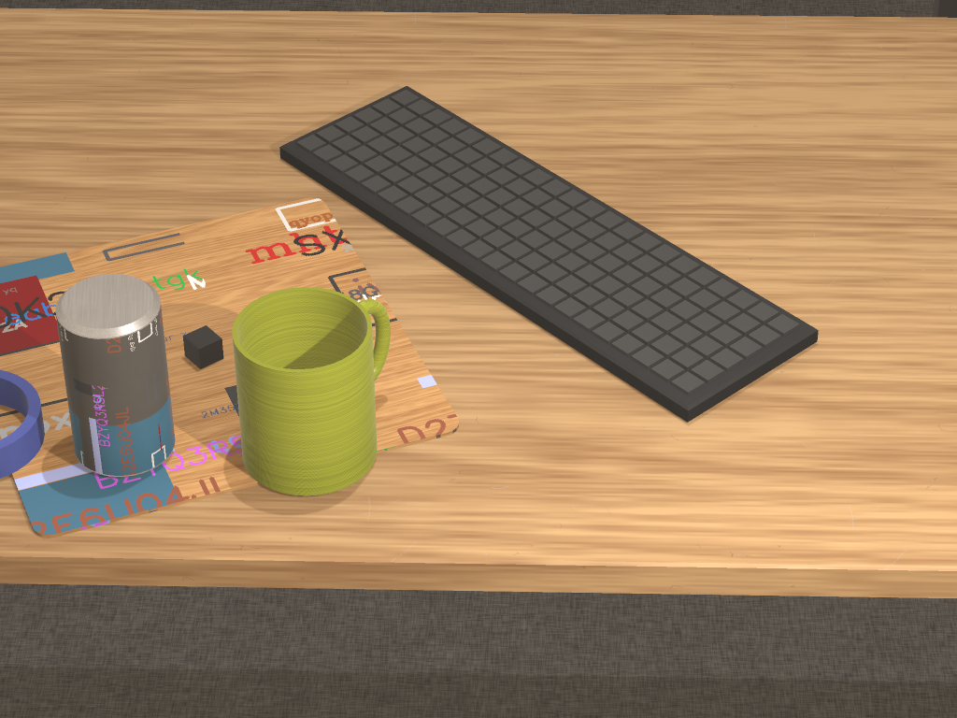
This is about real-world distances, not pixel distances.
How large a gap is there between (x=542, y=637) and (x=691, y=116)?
1.02 m

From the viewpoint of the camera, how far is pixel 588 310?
1.74m

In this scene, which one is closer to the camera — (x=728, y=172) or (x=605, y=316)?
(x=605, y=316)

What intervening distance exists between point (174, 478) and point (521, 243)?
1.091 feet

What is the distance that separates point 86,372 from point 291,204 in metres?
0.34

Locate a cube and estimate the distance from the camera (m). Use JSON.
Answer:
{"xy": [203, 347], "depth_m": 1.701}

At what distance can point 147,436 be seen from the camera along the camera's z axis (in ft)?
5.26

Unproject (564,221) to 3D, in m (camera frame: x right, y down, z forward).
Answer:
(0.063, -0.101, 1.823)

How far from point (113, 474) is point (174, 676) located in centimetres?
122.1

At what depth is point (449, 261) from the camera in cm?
179.9

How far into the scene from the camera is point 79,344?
1.55 meters

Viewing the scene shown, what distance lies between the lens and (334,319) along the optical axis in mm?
1621

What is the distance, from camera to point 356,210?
6.118 ft

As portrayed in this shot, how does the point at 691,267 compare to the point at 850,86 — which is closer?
the point at 691,267

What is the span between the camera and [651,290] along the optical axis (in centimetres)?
175.6

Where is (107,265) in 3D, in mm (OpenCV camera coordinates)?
(-269, -67, 1807)

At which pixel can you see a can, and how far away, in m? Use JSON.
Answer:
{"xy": [116, 374], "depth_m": 1.565}

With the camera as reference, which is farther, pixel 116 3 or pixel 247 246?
pixel 116 3

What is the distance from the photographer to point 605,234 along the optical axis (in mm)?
1810
